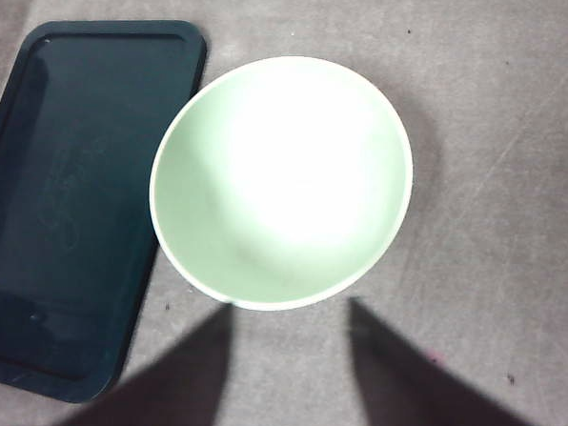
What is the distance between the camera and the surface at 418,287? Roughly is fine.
Roughly 24 centimetres.
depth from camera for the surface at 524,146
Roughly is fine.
Roughly 25 centimetres.
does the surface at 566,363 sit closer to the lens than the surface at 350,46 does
Yes.
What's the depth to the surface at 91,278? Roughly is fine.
Roughly 28 centimetres.
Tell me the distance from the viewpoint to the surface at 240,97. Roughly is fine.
Roughly 26 centimetres.
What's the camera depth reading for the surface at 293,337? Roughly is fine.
Roughly 25 centimetres.
